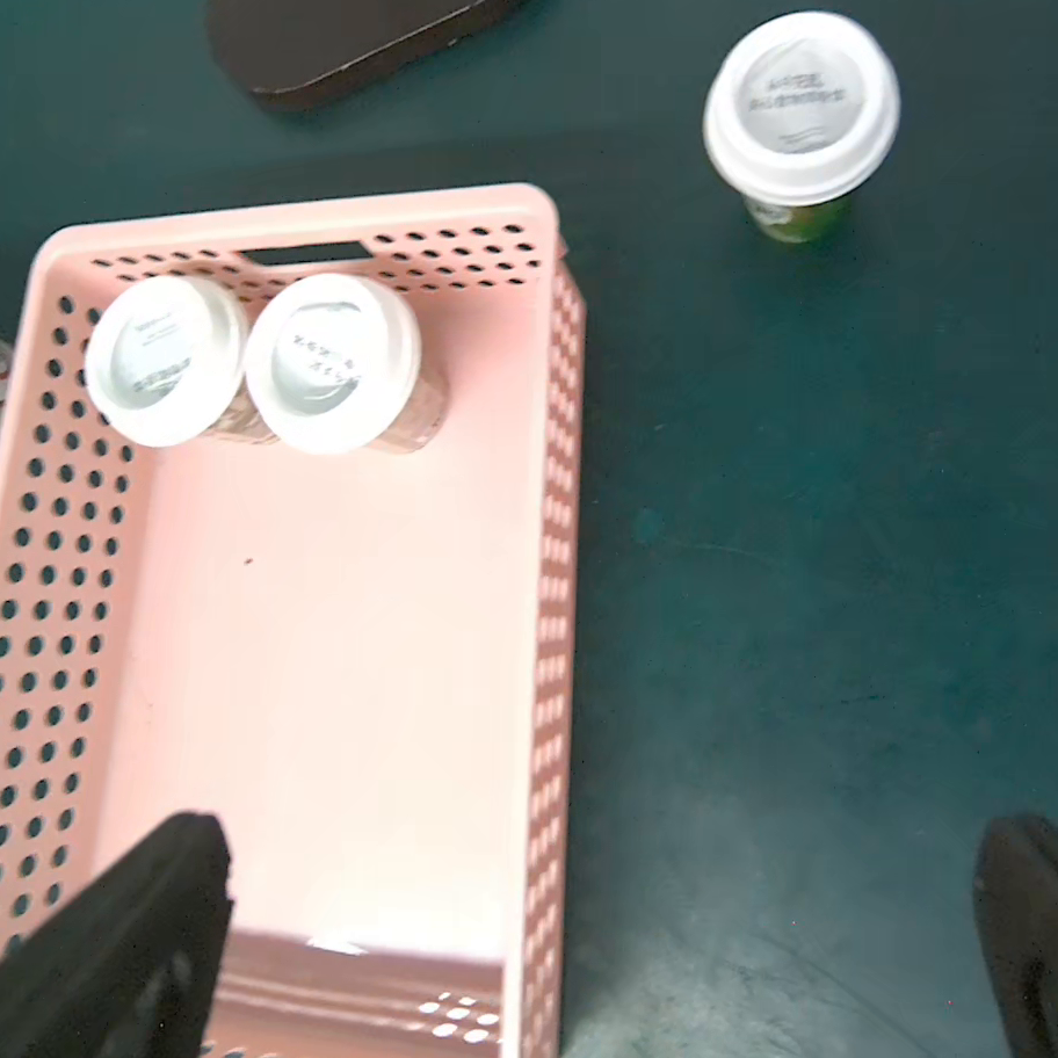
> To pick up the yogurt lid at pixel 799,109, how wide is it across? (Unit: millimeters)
approximately 71 mm
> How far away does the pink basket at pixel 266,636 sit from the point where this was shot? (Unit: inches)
approximately 15.2 in
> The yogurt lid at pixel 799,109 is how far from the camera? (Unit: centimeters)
approximately 30.4 cm
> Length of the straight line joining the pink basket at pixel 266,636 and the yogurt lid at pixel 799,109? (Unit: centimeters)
approximately 33.1 cm
